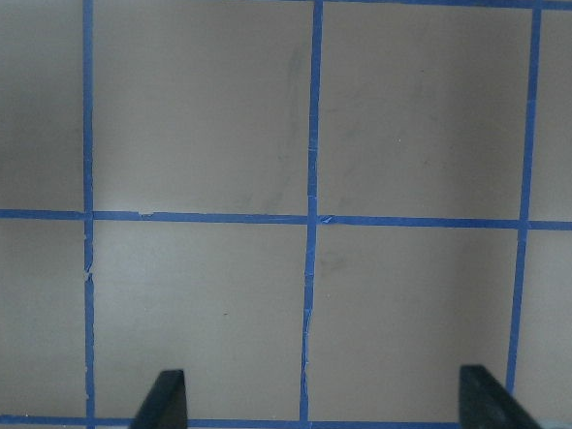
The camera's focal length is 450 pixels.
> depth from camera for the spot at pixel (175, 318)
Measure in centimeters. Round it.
50
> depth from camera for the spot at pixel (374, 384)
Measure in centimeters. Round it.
51
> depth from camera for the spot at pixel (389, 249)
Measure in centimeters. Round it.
50
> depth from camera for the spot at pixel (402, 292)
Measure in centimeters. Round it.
51
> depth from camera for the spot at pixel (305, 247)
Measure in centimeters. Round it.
50
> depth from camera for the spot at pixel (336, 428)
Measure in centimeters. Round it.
52
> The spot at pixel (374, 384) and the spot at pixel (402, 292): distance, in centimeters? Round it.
11
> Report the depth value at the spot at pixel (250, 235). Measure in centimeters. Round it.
50
